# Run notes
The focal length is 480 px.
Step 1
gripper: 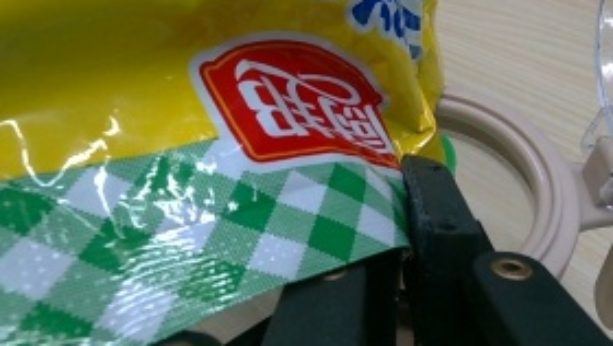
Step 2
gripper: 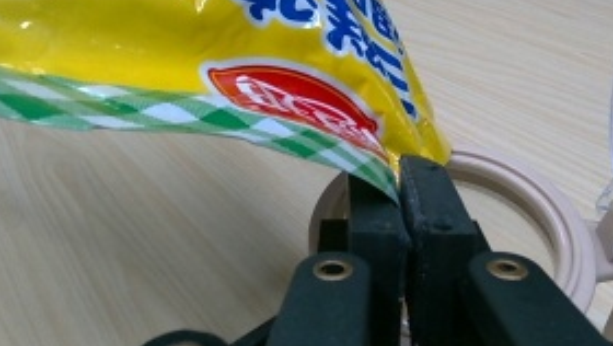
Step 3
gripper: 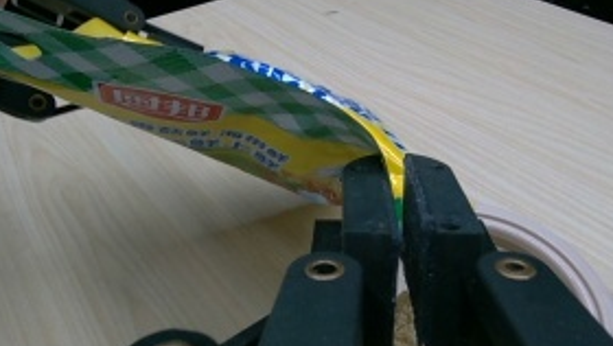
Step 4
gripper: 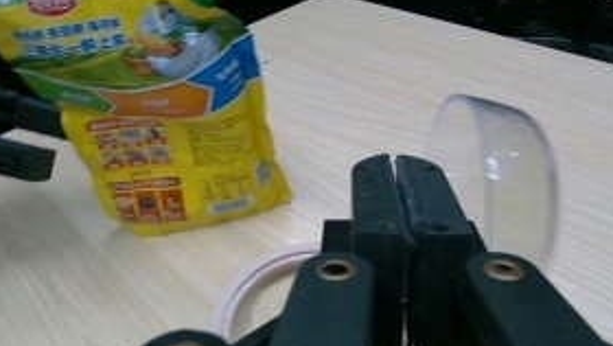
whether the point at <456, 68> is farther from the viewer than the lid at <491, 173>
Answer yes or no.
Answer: yes
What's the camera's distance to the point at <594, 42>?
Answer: 1.777 metres
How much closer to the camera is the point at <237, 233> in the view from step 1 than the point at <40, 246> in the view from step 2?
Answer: 0.201 metres
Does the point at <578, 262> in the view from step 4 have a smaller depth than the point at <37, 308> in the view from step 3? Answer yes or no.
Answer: no
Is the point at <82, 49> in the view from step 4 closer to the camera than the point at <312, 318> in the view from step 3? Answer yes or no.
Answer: no
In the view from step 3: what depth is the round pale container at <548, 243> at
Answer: 0.146 metres
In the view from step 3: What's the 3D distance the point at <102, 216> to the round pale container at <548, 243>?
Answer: 0.247 metres
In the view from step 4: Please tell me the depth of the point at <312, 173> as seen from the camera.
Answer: 0.405 metres
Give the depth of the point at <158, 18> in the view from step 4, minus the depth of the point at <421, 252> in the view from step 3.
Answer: 0.199 metres
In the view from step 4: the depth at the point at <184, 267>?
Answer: 0.345 metres
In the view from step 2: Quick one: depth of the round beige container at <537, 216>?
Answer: 0.138 metres
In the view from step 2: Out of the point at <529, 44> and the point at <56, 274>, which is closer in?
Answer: the point at <56, 274>
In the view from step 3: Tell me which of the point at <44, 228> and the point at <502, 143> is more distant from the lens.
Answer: the point at <502, 143>
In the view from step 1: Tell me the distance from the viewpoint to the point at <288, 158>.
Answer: 0.076 metres
